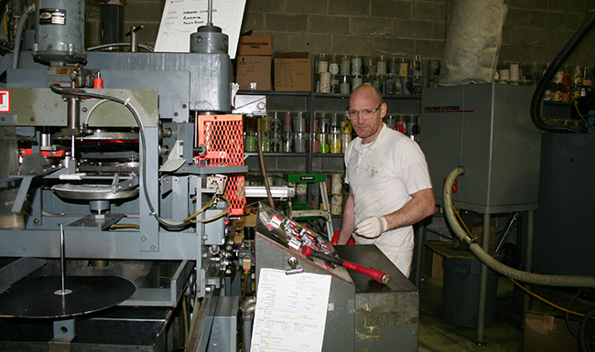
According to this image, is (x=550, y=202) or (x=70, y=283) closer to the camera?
(x=70, y=283)

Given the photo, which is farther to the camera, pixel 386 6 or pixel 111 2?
pixel 386 6

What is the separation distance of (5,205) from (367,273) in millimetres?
1061

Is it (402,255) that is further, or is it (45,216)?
(402,255)

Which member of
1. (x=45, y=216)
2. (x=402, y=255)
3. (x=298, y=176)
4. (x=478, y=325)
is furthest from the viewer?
(x=298, y=176)

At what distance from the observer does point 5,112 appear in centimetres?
106

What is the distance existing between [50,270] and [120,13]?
1.04 m

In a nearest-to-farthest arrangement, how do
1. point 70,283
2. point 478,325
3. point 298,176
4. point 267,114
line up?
point 70,283 < point 478,325 < point 298,176 < point 267,114

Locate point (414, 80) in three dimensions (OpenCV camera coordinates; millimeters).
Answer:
(1205, -992, 3998)

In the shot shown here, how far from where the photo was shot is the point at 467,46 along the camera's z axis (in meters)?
2.53

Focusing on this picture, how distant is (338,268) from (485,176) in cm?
192

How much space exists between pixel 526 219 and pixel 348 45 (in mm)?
2515

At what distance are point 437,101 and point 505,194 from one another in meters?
0.80

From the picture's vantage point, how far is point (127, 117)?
1048 millimetres

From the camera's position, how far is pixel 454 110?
2.71 metres

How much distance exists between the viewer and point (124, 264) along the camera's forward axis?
1422 mm

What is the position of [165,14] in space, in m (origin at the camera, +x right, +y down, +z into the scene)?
(-0.51, -0.62, 1.49)

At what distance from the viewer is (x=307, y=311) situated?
2.85 ft

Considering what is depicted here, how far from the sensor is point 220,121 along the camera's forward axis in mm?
1242

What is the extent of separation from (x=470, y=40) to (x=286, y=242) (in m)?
2.23

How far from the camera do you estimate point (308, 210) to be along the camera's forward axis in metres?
3.19

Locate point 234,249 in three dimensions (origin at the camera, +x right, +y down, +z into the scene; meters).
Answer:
(-0.22, 0.26, 1.37)

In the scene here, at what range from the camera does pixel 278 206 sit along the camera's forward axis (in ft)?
11.3
